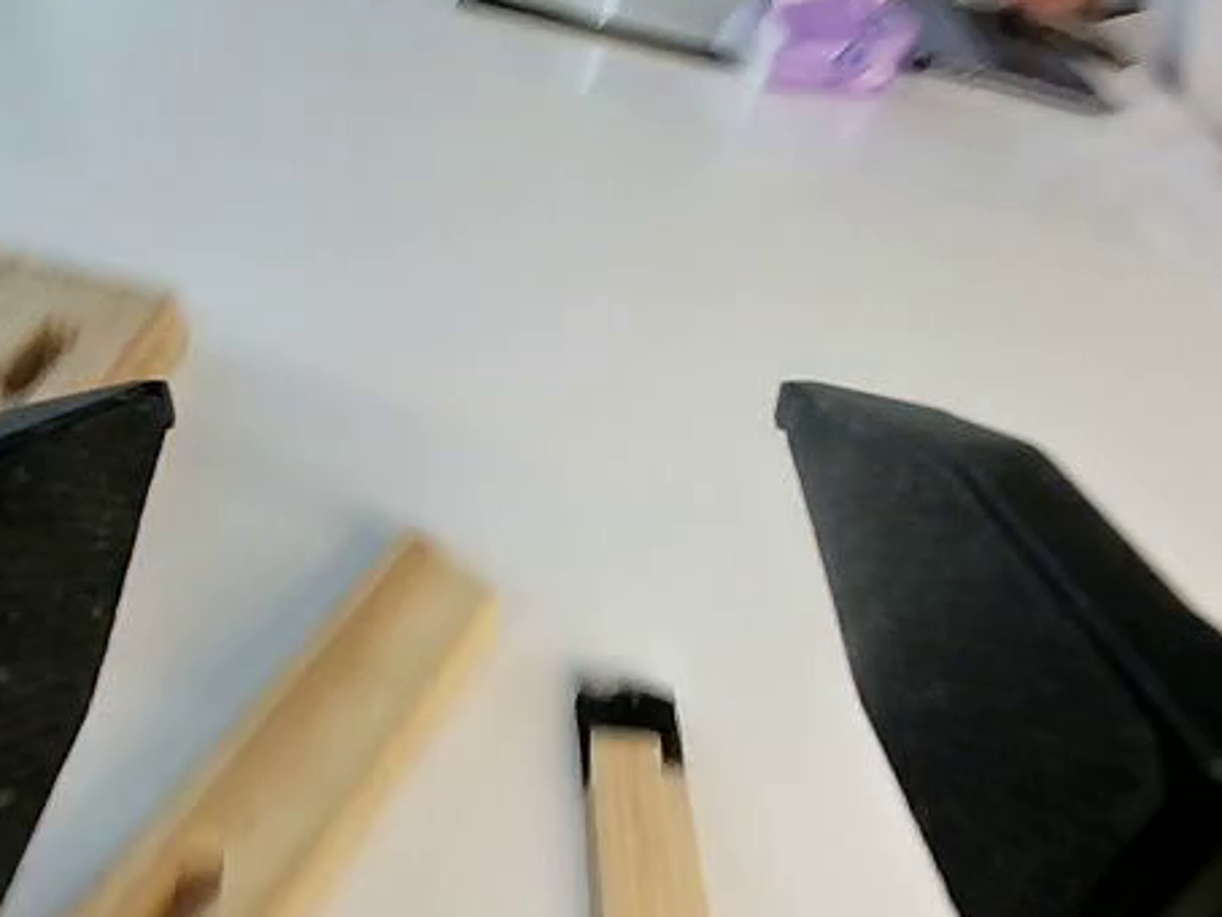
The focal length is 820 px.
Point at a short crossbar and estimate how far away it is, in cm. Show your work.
Location: (646, 853)
Edges: (585, 821), (690, 814)
Size in the image = sqrt((690 - 585)^2 + (821 - 814)^2) = 105 px
True size ≈ 2.3 cm
Distance from the camera = focal length * true size / size in the image = 820 * 2.3 / 105 = 18.0 cm
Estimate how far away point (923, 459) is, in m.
0.072
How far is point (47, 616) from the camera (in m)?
0.076
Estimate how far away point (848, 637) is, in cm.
8.6
